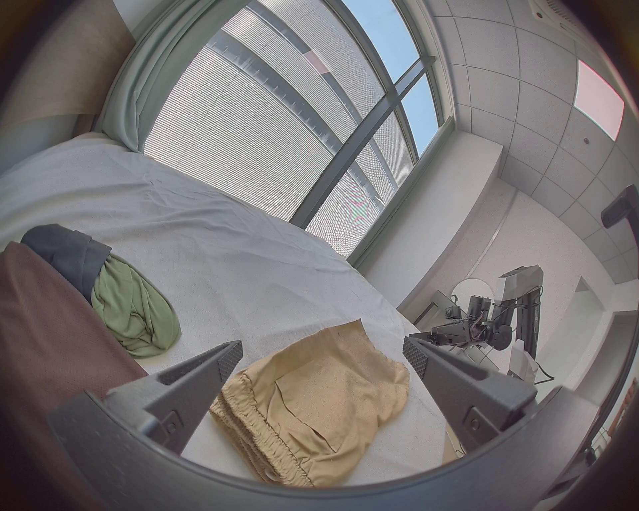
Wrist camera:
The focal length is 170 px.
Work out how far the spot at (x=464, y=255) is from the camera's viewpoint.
Looks like 201.2 centimetres.
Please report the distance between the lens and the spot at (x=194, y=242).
The spot at (x=194, y=242) sits about 36.6 centimetres away.
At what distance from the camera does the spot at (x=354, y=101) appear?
111.8 centimetres from the camera.
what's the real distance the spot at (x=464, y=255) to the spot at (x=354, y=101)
It's about 236.9 centimetres.
